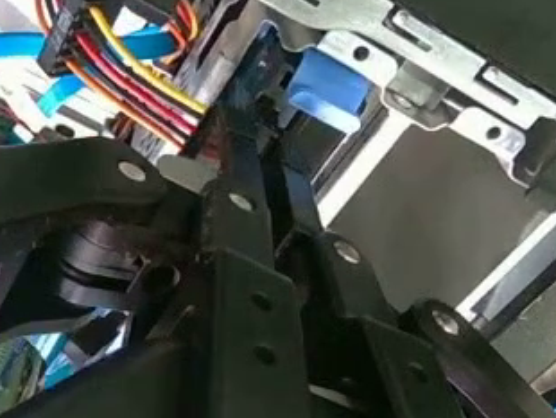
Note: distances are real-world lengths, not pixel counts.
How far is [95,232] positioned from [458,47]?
78mm

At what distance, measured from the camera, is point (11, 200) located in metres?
0.088

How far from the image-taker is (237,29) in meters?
0.168

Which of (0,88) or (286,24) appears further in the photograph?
(0,88)

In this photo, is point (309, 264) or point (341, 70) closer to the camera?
point (309, 264)

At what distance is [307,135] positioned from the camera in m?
0.167

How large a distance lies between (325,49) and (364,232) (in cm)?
14.6

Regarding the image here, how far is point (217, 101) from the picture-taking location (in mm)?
161

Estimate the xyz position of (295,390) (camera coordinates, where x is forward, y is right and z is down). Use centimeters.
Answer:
(7.9, 0.2, 2.0)

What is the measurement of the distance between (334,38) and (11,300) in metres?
0.083

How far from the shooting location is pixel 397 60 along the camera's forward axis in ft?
0.498

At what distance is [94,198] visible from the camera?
9.9cm

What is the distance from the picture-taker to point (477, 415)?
111 mm

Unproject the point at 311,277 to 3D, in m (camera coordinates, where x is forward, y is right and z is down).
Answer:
(0.122, 0.005, 0.011)

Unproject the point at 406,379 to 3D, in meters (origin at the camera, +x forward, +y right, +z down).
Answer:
(0.093, 0.016, 0.022)

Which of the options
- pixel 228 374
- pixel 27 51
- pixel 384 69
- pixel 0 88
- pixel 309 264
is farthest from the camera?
pixel 0 88

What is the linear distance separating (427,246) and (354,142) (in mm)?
74

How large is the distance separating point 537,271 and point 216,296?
108mm

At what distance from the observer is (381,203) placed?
0.285 m

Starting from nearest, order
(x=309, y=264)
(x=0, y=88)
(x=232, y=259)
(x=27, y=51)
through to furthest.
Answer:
(x=232, y=259)
(x=309, y=264)
(x=27, y=51)
(x=0, y=88)

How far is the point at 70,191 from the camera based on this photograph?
97 millimetres

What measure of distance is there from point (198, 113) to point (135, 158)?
0.147 feet
